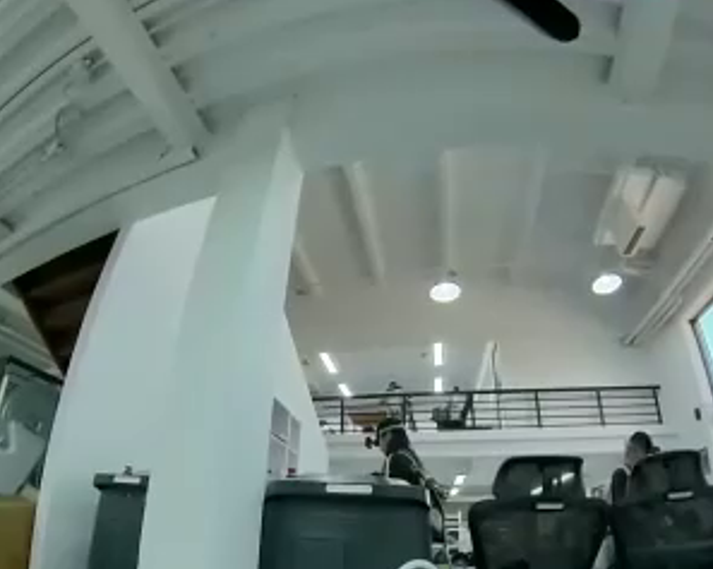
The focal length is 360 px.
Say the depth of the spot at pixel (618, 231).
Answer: 4.82m
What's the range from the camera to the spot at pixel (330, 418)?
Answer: 6.11m
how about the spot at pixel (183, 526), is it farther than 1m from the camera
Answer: no
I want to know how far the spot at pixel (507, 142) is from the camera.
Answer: 1.46m
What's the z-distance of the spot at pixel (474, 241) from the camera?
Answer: 5.86m
